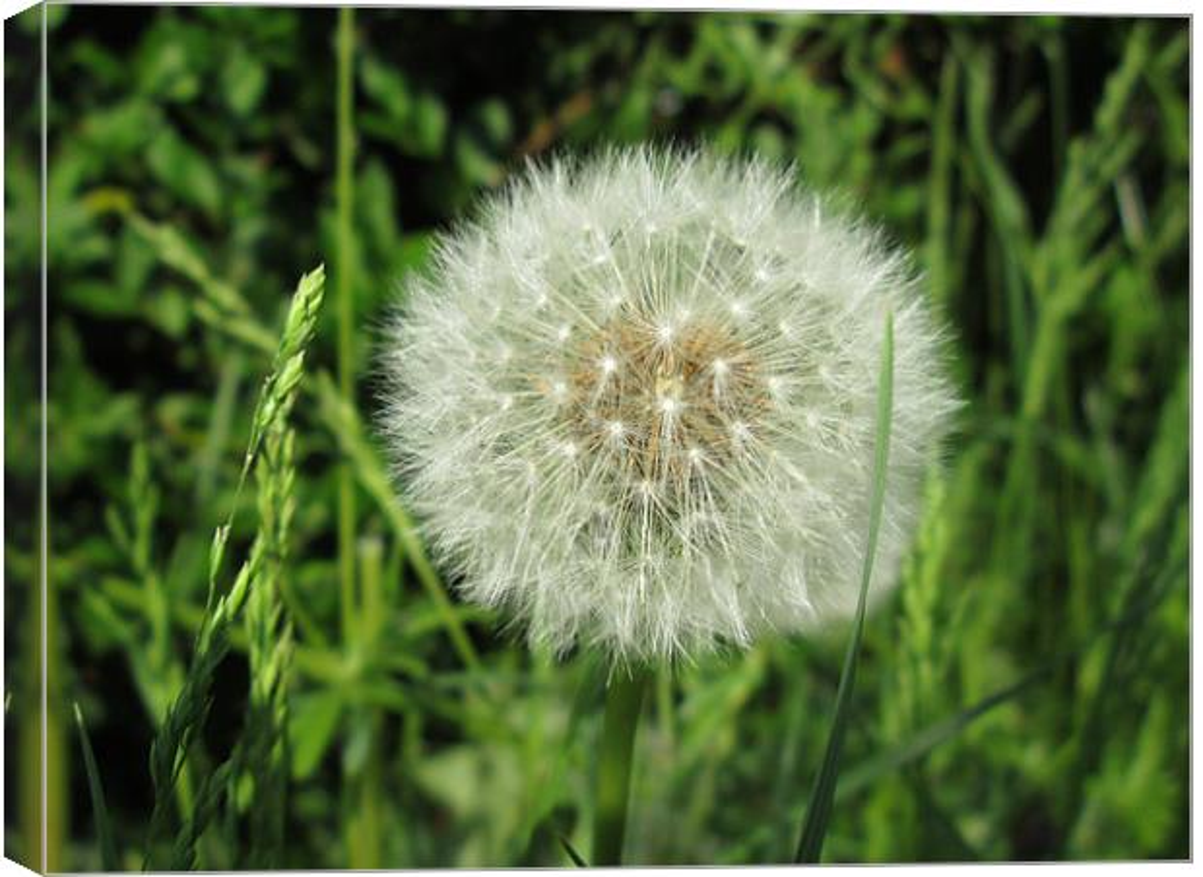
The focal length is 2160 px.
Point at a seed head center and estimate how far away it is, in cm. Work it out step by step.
Pixel: (664, 396)
Opposite edges: (569, 389), (765, 408)
Size in the image = √((765 − 569)² + (408 − 389)²) = 197 px
Real size ≈ 1.7 cm
Depth = focal length × real size / size in the image = 2160 × 1.7 / 197 = 18.6 cm
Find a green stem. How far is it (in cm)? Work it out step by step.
Pixel: (616, 765)
Opposite edges: (604, 864), (627, 672)
Size in the image = √((627 − 604)² + (864 − 672)²) = 193 px
Real size ≈ 1.7 cm
Depth = focal length × real size / size in the image = 2160 × 1.7 / 193 = 19.0 cm
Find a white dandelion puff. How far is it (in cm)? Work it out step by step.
Pixel: (662, 402)
Opposite edges: (387, 402), (957, 402)
Size in the image = 957 − 387 = 570 px
Real size ≈ 5.2 cm
Depth = focal length × real size / size in the image = 2160 × 5.2 / 570 = 19.7 cm
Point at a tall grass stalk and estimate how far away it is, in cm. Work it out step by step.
Pixel: (231, 612)
Opposite edges: (191, 868), (319, 268)
Size in the image = √((319 − 191)² + (868 − 268)²) = 614 px
Real size ≈ 5.0 cm
Depth = focal length × real size / size in the image = 2160 × 5.0 / 614 = 17.6 cm
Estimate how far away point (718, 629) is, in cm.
18.6
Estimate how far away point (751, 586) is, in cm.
18.9
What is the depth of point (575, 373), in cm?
19.2
